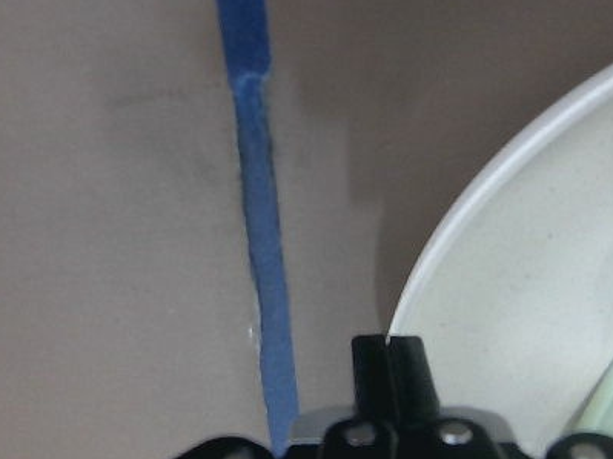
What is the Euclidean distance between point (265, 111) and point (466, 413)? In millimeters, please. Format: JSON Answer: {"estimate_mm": 79}
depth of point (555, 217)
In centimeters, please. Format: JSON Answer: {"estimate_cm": 18.6}
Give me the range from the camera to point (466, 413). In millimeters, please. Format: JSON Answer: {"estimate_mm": 127}
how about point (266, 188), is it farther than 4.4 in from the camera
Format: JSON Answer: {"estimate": true}
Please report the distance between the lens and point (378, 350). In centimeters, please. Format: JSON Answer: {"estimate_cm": 14.3}
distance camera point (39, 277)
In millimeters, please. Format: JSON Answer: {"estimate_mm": 184}
